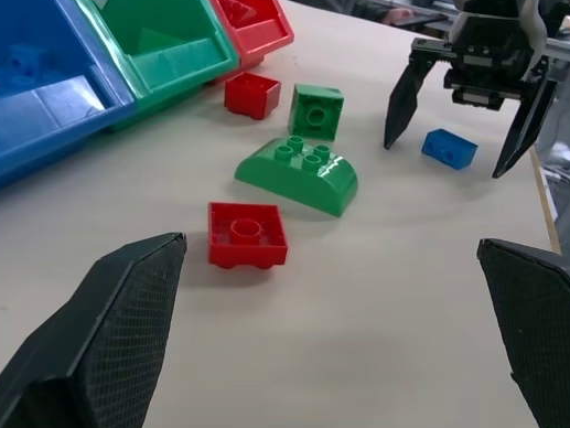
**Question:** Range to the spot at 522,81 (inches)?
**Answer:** 11.5 in or so.

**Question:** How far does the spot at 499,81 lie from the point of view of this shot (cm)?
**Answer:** Roughly 30.0 cm.

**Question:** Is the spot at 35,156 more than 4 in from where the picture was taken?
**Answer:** yes

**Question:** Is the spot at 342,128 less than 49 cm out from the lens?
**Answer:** yes

